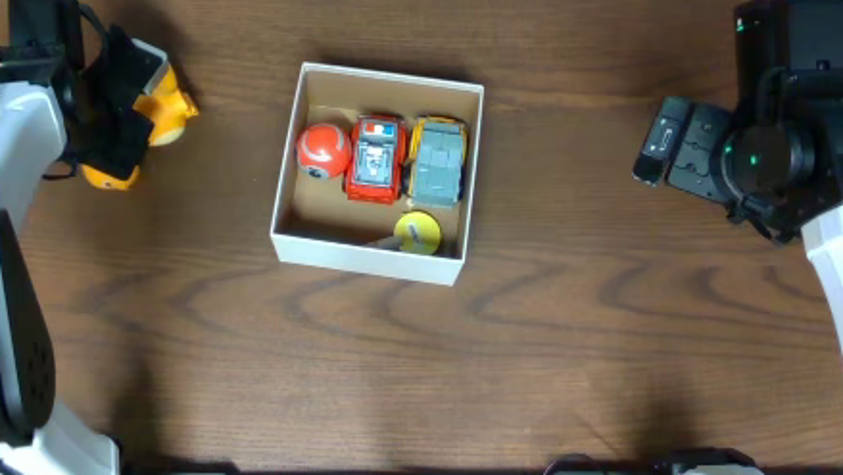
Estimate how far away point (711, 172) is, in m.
0.628
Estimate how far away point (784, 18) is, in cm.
51.6
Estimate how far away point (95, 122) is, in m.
0.764
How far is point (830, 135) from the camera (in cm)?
44.6
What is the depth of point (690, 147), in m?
0.634
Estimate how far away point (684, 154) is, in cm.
63.4
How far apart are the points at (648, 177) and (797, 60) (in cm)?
17.3
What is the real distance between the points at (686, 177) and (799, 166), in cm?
17.4
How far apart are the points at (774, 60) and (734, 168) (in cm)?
7.9
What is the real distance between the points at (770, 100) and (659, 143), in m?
0.134
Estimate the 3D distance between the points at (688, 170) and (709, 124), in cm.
3.7
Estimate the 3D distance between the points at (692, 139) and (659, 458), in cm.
26.9
